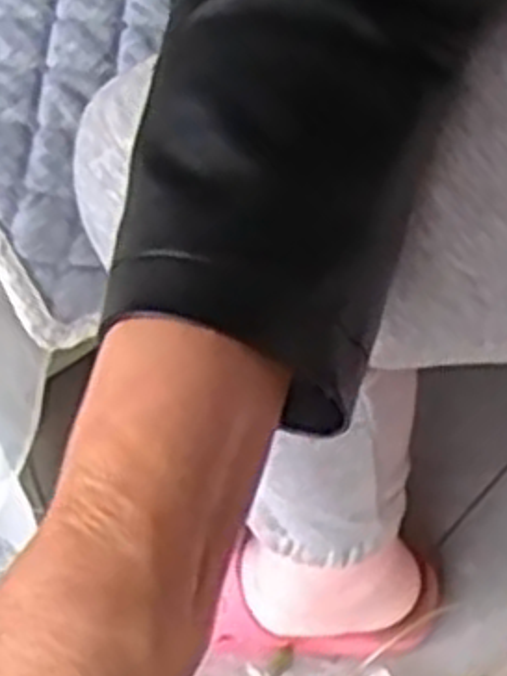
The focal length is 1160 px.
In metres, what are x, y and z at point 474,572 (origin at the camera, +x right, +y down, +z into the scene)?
(0.157, 0.166, 0.833)

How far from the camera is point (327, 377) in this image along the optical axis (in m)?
0.35

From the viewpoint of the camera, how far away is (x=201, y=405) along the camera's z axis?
0.31 metres

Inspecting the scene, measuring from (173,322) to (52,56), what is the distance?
28.2cm

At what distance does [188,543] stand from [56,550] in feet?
0.10

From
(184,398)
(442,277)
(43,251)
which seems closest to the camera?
(184,398)

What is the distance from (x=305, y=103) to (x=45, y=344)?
265mm

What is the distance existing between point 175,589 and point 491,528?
0.61 metres

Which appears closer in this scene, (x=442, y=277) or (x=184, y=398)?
(x=184, y=398)

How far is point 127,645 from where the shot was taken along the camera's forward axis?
0.27m

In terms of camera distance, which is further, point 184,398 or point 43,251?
point 43,251

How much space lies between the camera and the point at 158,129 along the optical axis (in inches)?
13.88

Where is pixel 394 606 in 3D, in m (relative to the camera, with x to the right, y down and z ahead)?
(0.091, 0.171, 0.759)

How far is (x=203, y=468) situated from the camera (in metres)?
0.30

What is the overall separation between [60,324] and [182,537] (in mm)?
296

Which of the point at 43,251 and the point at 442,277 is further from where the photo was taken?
the point at 43,251

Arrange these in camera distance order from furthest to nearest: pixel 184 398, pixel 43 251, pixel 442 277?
pixel 43 251
pixel 442 277
pixel 184 398

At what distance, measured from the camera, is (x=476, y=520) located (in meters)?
0.86

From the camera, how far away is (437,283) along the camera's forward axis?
446 mm

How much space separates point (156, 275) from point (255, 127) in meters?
0.05

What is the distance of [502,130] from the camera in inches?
17.04

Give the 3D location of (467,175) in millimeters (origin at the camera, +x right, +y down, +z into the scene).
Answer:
(81, -62, 432)

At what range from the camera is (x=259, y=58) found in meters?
0.35
